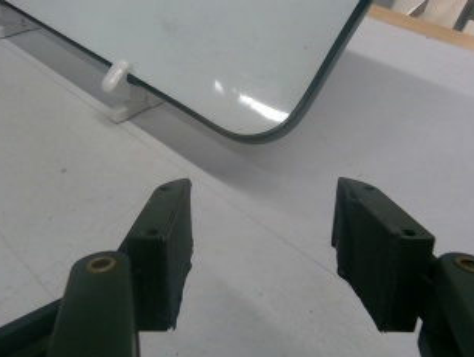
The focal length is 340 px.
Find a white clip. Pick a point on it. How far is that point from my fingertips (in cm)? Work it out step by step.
Where the fingertips would meet: pixel (259, 205), depth: about 11.2 cm
White clip: pixel (138, 100), depth: about 22.7 cm
Forward = object depth - fingertip depth = 22.7 - 11.2 = 11.5 cm
Right of the fingertips: about -7.3 cm
Down from the fingertips: about -6.4 cm
Distance = sqrt(forward^2 + right^2 + down^2) = sqrt(11.5^2 + (-7.3)^2 + (-6.4)^2) = 15.0 cm
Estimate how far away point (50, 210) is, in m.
0.179
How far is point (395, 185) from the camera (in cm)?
20.3
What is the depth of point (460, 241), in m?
0.179
